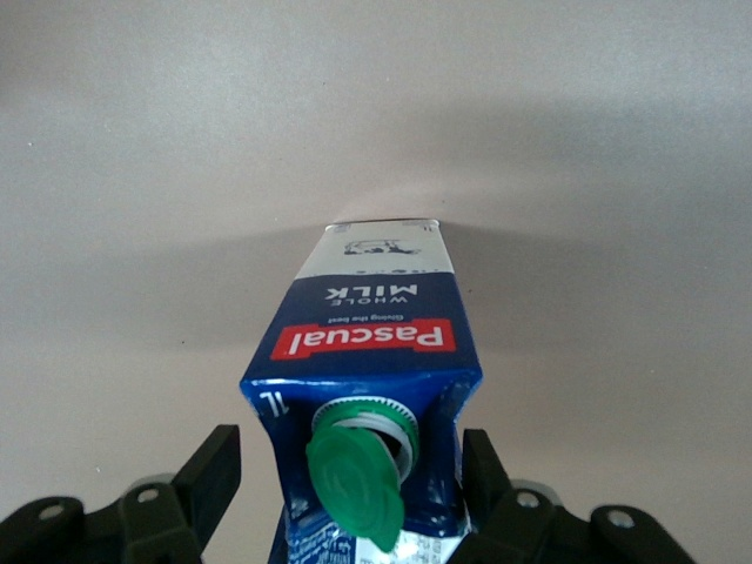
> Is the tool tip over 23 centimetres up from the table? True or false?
False
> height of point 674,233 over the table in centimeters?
About 0.0 centimetres
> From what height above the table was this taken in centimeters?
About 29.9 centimetres
